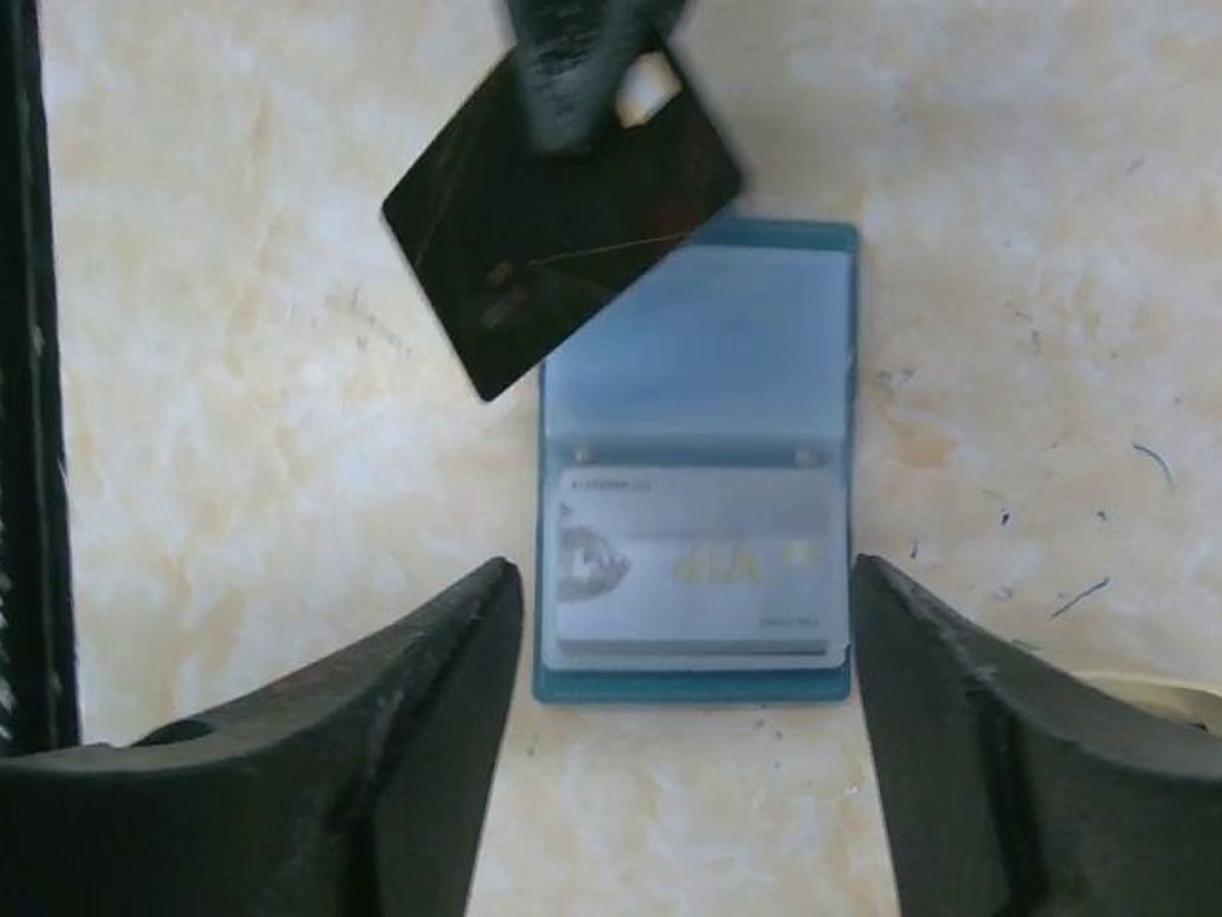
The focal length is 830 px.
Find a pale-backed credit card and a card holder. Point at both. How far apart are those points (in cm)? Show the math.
Pale-backed credit card: pixel (697, 553), depth ≈ 25.9 cm
Card holder: pixel (697, 386), depth ≈ 26.3 cm
Gap in the image plane ≈ 5.2 cm
Depth gap = 26.3 - 25.9 = 0.4 cm
Distance = √(gap in the image plane² + depth gap²) = √(5.2² + 0.4²) = 5.2 cm
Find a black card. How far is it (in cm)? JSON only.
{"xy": [529, 230], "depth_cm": 16.8}
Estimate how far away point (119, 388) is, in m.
0.259
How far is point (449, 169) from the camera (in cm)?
17.4
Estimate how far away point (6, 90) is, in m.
0.256
